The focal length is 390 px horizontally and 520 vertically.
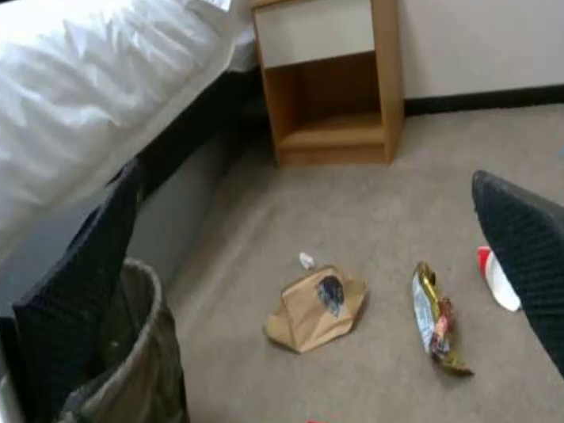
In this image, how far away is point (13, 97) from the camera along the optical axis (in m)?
0.625

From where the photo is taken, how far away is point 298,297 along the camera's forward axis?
75.6cm

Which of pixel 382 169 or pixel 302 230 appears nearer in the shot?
pixel 302 230

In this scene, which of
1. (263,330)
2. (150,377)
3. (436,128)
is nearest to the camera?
(150,377)

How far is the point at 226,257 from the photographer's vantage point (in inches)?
40.80

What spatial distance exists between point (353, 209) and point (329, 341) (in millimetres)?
385

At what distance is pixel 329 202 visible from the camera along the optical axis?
1120 mm

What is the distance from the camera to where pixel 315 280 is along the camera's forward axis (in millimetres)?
762

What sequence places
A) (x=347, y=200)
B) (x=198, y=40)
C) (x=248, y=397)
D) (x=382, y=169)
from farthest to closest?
1. (x=382, y=169)
2. (x=347, y=200)
3. (x=198, y=40)
4. (x=248, y=397)

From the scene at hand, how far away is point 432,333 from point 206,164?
849 mm

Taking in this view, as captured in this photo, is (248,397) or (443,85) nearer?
(248,397)

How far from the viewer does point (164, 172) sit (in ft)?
3.217

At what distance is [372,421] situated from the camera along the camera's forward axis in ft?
2.007

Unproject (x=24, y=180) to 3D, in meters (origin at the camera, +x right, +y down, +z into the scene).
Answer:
(-0.420, -0.038, 0.630)

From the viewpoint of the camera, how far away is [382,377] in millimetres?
663

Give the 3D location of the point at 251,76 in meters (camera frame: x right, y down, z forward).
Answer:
(-0.102, -0.340, 1.297)

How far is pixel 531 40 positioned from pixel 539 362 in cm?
89.1

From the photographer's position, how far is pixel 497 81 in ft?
4.187

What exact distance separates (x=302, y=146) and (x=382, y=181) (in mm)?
308

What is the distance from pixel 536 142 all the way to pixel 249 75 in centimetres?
87.2

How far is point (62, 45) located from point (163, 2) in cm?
28.2

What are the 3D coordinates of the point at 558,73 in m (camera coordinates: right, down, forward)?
(0.863, -0.324, 1.197)
